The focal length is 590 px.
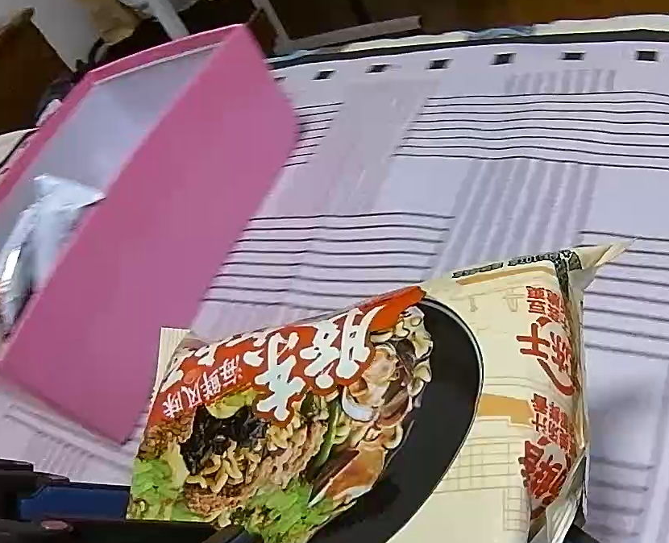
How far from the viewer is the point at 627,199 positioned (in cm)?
30.1

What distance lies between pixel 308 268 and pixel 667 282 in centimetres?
20.8

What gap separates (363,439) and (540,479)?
41 mm

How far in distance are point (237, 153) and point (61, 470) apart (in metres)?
0.25

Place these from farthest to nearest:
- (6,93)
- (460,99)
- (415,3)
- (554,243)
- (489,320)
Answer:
(415,3), (6,93), (460,99), (554,243), (489,320)

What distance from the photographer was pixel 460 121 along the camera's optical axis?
0.40 meters

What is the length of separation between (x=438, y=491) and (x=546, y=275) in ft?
0.20

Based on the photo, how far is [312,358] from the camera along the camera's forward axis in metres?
0.15

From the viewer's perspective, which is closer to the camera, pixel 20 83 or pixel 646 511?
pixel 646 511

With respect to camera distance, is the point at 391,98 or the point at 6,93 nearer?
the point at 391,98

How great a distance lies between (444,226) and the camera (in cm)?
34.2

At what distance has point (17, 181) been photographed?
47.2 centimetres

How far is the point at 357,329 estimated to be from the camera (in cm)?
14.7

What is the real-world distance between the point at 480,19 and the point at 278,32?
0.48 m

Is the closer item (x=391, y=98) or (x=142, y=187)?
(x=142, y=187)

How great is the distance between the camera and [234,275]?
400 millimetres

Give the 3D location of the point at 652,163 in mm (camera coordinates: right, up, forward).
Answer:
(180, 71, 311)

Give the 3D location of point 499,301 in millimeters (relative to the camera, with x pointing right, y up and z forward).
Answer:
(39, -7, 138)

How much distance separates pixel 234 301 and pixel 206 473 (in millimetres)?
235

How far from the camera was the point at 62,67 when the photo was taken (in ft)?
4.54

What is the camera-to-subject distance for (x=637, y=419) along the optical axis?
0.23m

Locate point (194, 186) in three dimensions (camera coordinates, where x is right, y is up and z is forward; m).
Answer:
(-0.091, 0.057, 0.384)

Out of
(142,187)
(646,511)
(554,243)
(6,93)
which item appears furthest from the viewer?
(6,93)
